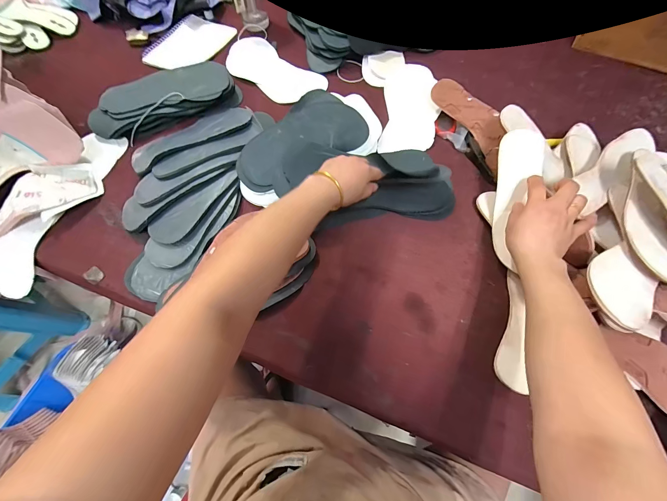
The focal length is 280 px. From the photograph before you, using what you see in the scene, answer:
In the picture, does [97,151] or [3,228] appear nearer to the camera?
[3,228]

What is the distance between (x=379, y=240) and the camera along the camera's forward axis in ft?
1.615

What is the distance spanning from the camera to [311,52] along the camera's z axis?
0.667m

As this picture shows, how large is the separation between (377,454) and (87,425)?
1.430 ft

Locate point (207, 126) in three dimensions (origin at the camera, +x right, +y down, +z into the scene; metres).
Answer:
(-0.246, -0.243, 0.554)

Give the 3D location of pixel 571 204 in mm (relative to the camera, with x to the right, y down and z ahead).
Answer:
(318, -61, 379)

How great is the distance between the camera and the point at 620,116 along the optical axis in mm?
594

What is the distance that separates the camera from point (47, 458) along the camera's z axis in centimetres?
14.0

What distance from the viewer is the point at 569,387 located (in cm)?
24.2

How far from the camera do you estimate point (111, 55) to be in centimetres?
67.2

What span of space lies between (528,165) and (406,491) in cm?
52.2

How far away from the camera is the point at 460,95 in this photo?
1.816 feet

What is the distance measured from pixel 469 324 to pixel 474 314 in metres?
0.018

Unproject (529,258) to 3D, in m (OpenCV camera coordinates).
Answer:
(0.249, 0.011, 0.359)

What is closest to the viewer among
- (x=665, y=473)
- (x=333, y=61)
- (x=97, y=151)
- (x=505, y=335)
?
(x=665, y=473)

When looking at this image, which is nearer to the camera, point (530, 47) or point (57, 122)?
point (57, 122)

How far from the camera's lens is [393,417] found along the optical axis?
38.3cm

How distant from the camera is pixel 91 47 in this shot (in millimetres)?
668

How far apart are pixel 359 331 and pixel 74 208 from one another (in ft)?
1.800

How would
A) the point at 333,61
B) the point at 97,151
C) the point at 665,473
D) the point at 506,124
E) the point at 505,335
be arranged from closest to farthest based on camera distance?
the point at 665,473 → the point at 505,335 → the point at 506,124 → the point at 97,151 → the point at 333,61

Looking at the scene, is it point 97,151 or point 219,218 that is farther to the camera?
point 97,151

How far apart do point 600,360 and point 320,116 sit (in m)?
0.497

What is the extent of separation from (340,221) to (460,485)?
461 mm
